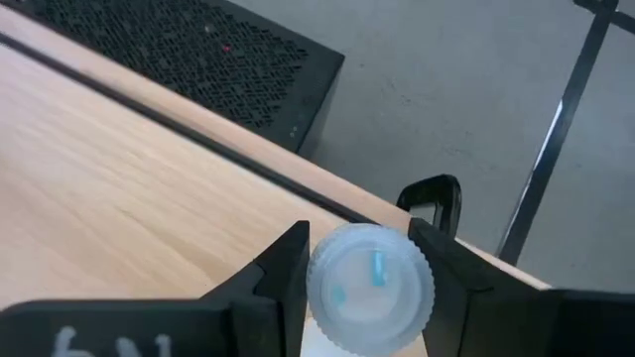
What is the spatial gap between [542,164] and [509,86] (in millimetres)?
317

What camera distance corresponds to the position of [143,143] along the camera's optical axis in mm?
177

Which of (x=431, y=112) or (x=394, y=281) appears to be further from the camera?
(x=431, y=112)

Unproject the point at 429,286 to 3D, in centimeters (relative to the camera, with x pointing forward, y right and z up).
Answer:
(7.5, 2.5, -2.5)

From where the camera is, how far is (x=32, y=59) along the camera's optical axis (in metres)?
0.18

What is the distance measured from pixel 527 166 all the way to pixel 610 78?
523 millimetres

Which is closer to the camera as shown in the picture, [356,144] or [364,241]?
[364,241]

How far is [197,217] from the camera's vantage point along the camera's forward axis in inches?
6.77

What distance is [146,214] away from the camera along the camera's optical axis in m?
0.17

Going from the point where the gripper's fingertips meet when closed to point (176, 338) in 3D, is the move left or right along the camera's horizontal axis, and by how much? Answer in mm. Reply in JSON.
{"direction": "left", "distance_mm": 27}

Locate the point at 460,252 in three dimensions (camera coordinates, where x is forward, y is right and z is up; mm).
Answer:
(77, 33, -17)

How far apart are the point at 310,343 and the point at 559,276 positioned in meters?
1.31

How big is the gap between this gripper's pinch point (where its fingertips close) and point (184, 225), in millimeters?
104

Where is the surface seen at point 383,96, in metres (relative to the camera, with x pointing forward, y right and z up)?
(1.178, 0.228, 0.310)

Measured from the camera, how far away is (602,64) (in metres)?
1.27

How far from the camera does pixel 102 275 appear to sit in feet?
0.54

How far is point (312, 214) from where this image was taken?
0.18 metres

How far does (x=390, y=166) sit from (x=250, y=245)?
101.5 centimetres

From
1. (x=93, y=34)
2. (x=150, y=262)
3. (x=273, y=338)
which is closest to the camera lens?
(x=273, y=338)

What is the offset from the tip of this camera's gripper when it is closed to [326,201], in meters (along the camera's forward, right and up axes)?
(0.084, -0.007, 0.006)

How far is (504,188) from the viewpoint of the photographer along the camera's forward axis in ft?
3.82

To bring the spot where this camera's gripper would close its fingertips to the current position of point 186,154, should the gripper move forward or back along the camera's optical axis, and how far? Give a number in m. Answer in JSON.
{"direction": "forward", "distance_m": 0.068}

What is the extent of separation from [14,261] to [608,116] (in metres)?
1.69

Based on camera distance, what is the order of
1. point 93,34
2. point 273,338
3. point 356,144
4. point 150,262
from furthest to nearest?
point 356,144, point 93,34, point 150,262, point 273,338

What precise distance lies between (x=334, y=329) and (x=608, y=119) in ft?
5.36

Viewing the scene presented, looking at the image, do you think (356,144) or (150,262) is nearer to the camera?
(150,262)

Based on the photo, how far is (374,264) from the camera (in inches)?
3.02
